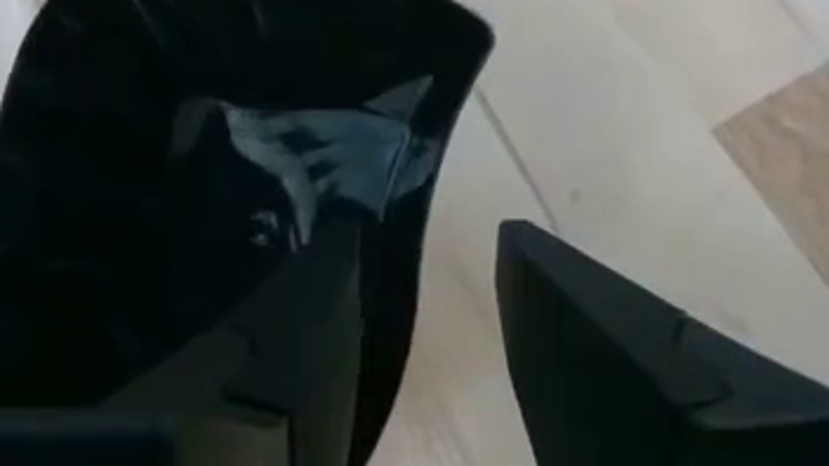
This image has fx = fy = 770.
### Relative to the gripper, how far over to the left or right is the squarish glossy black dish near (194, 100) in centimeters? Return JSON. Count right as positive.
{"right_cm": -4.2}

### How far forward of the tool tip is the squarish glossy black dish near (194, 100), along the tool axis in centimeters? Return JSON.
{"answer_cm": 4.2}

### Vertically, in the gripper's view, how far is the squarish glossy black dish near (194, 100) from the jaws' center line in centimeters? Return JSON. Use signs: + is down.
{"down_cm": -1.1}

